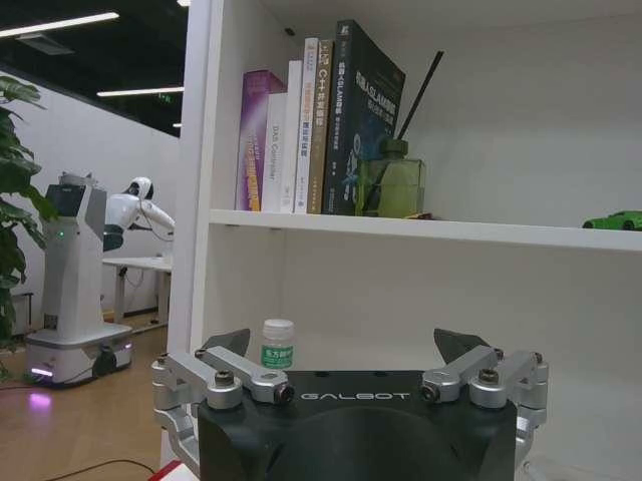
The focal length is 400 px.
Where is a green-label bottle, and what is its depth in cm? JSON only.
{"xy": [278, 344], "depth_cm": 50.6}
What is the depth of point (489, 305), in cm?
62.2
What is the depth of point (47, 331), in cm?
248.3
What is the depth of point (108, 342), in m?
2.695
